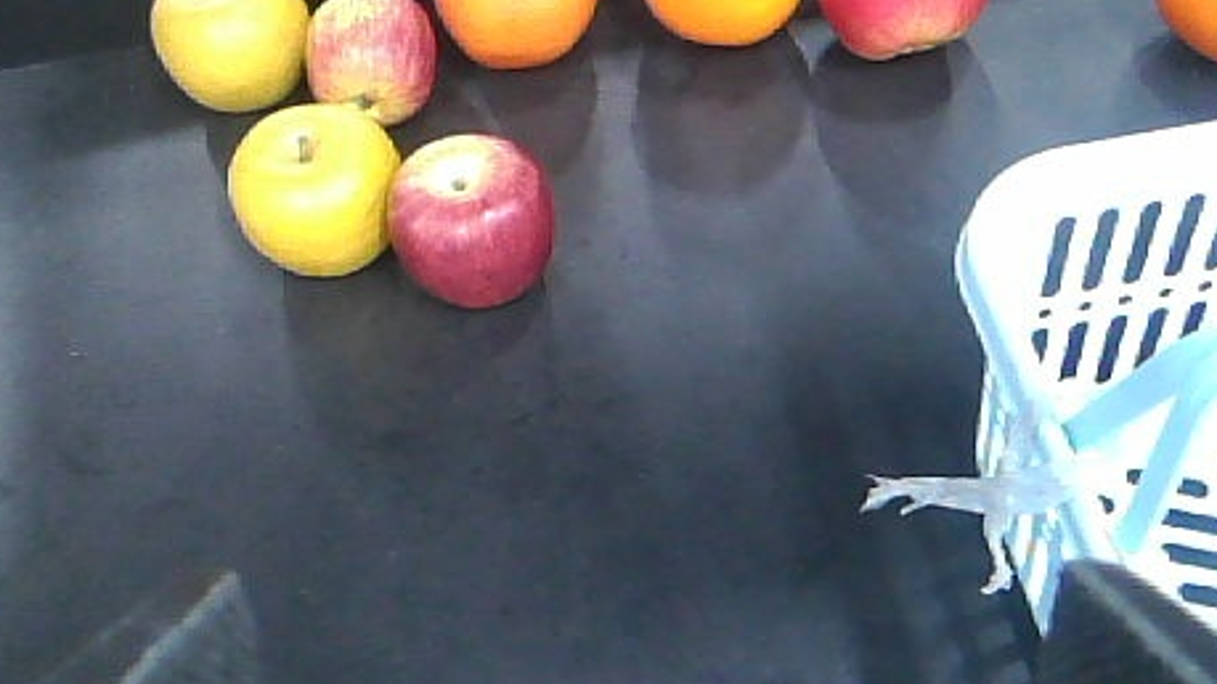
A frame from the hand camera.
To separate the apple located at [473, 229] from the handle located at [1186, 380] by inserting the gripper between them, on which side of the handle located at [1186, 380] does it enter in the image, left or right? Left
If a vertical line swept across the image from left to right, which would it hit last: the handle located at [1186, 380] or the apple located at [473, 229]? The handle
